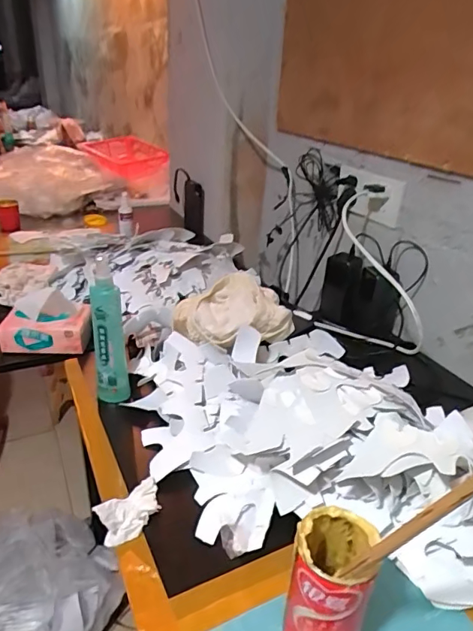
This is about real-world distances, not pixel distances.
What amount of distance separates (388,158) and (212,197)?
20.94 inches

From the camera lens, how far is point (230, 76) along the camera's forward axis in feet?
2.948

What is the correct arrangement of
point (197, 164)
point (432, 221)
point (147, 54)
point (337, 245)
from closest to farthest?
point (432, 221) < point (337, 245) < point (147, 54) < point (197, 164)

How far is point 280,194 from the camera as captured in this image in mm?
1114

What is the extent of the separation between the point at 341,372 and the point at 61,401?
1.394 m

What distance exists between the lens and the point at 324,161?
880mm

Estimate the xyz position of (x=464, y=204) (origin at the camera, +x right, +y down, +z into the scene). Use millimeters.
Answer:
(337, -164, 690)

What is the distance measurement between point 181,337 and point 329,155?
46.0 cm

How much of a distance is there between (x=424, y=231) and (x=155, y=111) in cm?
94.0

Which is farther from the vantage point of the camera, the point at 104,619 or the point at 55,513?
the point at 55,513

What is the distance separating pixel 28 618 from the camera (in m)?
0.991

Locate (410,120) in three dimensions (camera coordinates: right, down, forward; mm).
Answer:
(266, -298, 714)

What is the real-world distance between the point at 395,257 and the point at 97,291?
51.7 cm

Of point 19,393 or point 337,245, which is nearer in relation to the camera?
point 337,245

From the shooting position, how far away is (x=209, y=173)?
1175 mm

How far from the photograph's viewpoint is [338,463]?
498 millimetres

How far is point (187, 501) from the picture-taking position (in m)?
0.540

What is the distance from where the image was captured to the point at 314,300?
40.77 inches

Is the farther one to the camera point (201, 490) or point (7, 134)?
point (7, 134)

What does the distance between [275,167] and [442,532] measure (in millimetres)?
812

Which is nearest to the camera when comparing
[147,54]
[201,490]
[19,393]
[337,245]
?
[201,490]

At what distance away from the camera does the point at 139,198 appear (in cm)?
150.1

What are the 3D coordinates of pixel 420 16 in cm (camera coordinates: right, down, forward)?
(23.1, -37.6, 58.6)
